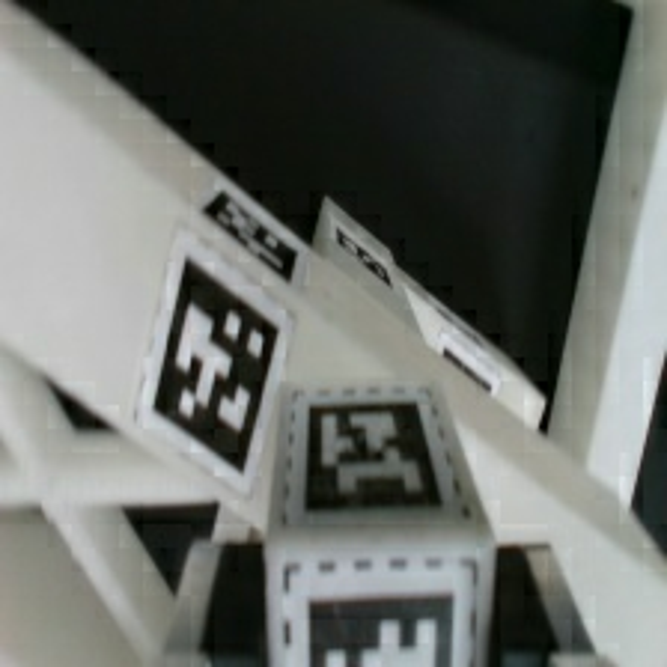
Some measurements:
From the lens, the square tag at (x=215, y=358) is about 11.5 cm away.
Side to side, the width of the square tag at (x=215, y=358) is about 3.1 cm.
